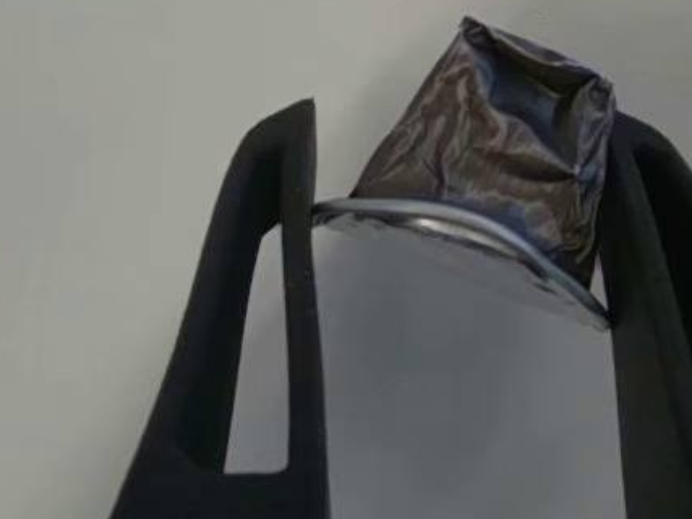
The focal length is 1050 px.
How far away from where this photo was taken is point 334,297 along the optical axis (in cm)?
17.0

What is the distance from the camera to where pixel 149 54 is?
169 mm

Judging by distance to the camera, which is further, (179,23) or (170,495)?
(179,23)

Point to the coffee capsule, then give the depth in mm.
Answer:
[498, 135], 112 mm

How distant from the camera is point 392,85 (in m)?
0.163

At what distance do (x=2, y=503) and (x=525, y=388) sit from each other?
3.66 inches

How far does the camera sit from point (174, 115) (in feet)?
0.557

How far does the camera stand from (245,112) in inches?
6.60

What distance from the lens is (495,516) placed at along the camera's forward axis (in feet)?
0.567

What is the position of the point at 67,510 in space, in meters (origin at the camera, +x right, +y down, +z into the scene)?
(-0.048, 0.043, 0.185)

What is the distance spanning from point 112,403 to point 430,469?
55 millimetres

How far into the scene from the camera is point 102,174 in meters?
0.173

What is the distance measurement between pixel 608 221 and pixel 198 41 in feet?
0.267

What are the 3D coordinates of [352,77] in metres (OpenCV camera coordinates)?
(0.001, -0.029, 0.164)

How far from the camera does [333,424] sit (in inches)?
6.85

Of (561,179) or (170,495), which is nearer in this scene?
(170,495)

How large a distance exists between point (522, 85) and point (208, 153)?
0.226ft
